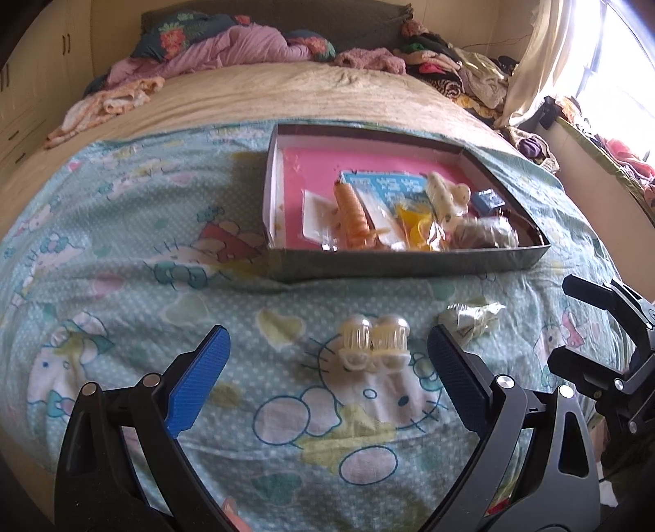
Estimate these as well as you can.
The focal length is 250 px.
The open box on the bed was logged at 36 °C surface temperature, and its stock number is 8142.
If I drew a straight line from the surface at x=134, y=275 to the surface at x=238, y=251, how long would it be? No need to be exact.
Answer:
90 millimeters.
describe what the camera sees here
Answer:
A bed covered with a blue cartoon-print sheet holds an open shallow box of small packaged items, with a salt-and-pepper-style pair of clear containers and a crumpled clear wrapper in front of it. Pillows and piles of clothes or blankets sit at the far end near a bright window. Black gripper parts, some with blue pads, reach in from the bottom and right.
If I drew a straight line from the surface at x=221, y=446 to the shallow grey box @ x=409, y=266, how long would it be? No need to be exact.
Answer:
174 millimeters.
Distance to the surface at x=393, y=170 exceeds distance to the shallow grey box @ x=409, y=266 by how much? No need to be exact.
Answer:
131 millimeters.
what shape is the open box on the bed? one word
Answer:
Rectangular
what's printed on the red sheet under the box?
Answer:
The sheet is blue, not red, and it has cartoon characters and hearts on it.
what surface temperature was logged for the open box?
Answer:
36 °C
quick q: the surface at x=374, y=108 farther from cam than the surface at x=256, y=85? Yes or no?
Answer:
No.
